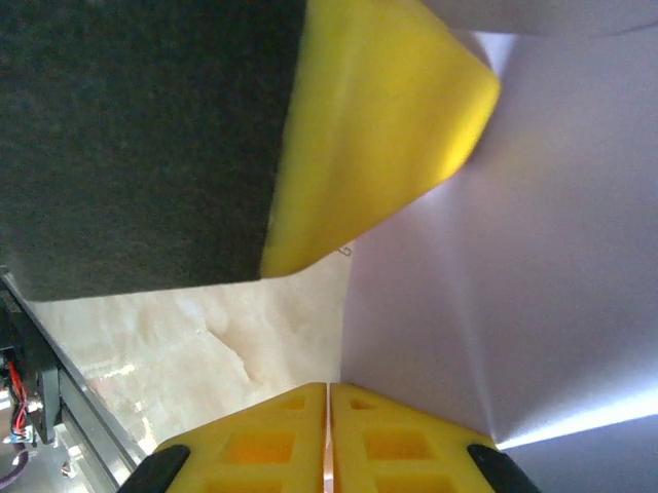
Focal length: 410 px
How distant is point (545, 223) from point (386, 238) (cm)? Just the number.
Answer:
2.9
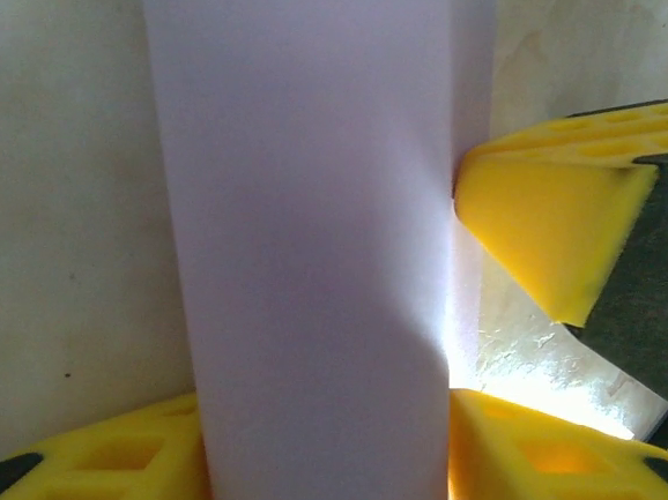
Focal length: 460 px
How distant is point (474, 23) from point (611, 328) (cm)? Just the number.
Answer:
7.5
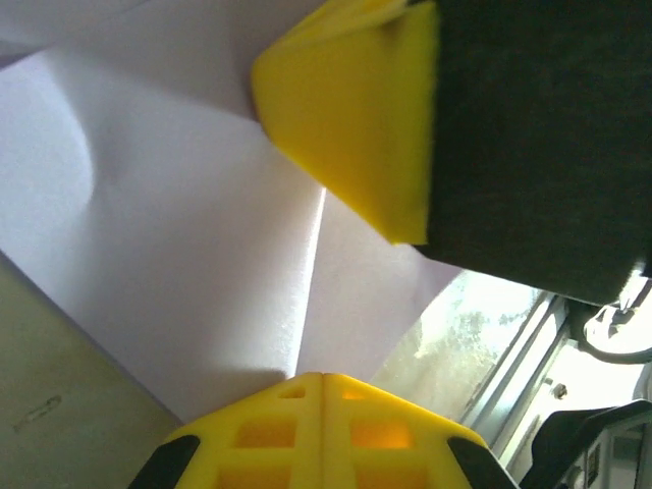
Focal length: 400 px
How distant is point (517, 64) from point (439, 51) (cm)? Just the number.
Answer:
0.8
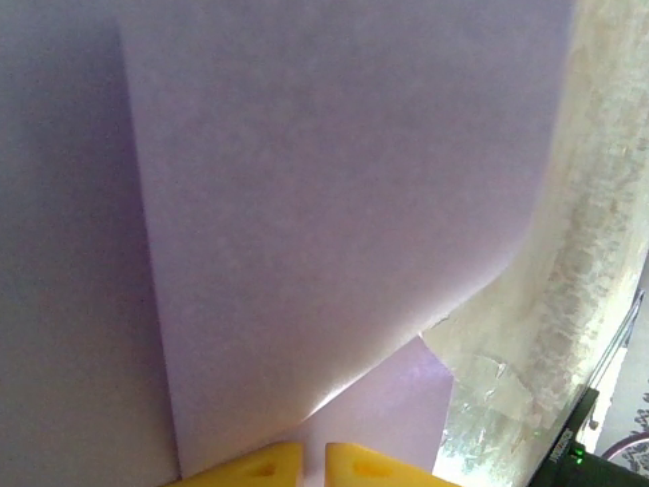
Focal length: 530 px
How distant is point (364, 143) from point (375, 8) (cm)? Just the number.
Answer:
2.1
